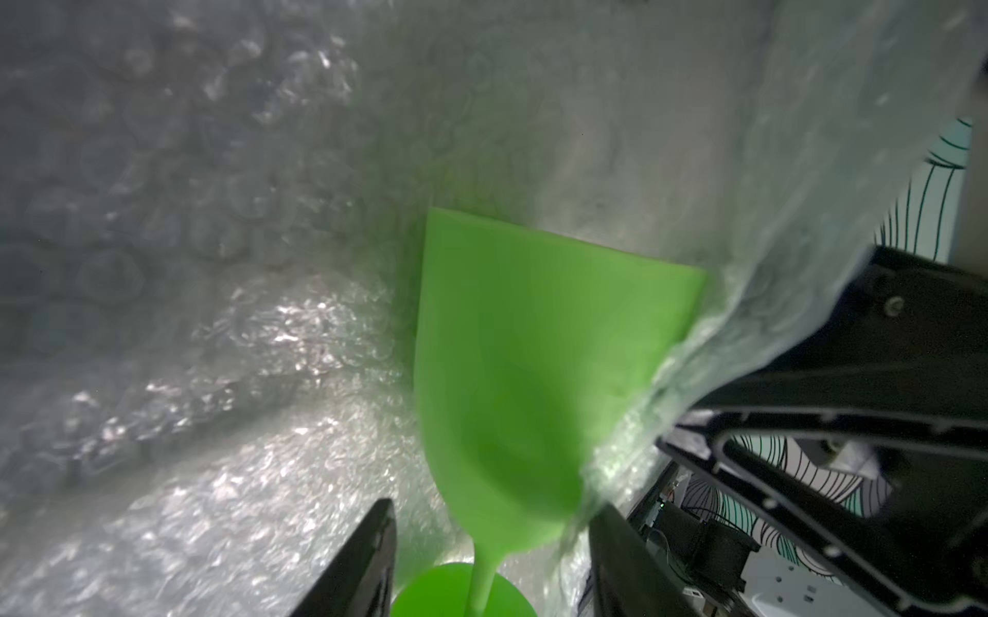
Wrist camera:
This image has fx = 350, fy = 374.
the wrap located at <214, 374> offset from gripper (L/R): left: 7 centimetres
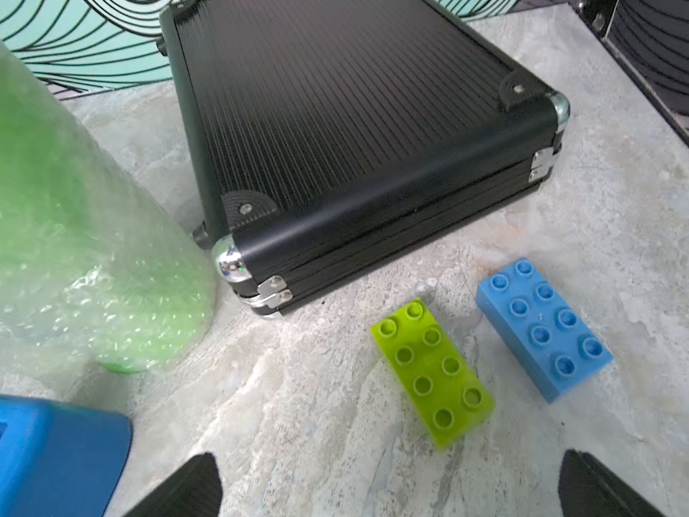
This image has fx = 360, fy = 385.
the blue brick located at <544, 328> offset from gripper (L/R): right: 8 centimetres
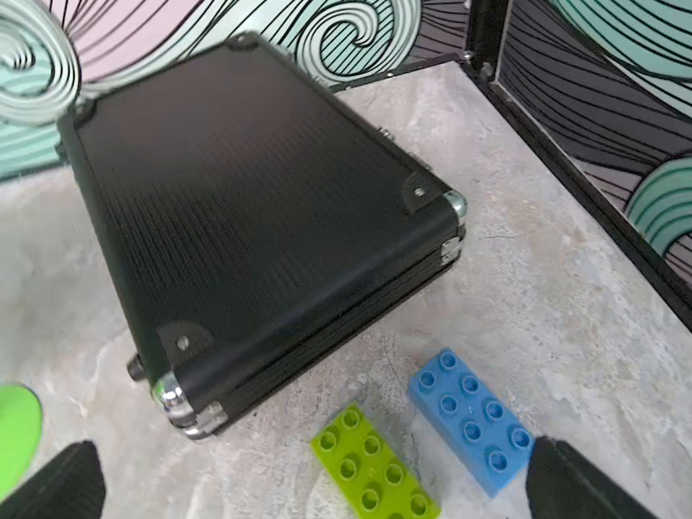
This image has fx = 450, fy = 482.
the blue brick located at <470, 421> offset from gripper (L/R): right: 9 centimetres
